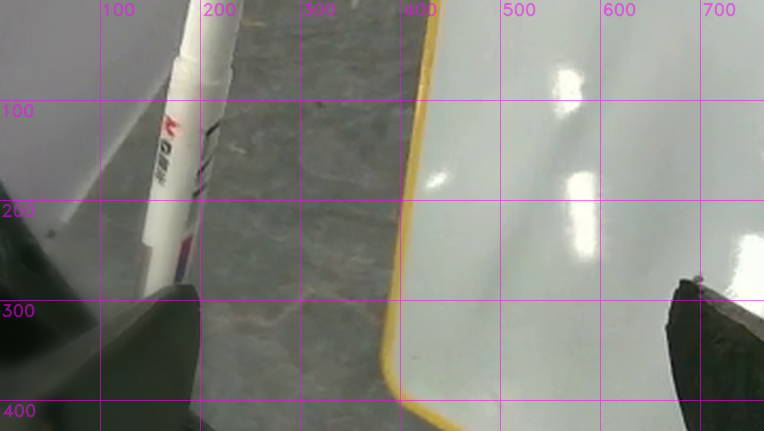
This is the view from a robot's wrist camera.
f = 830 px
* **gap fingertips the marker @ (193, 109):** 2.1 in
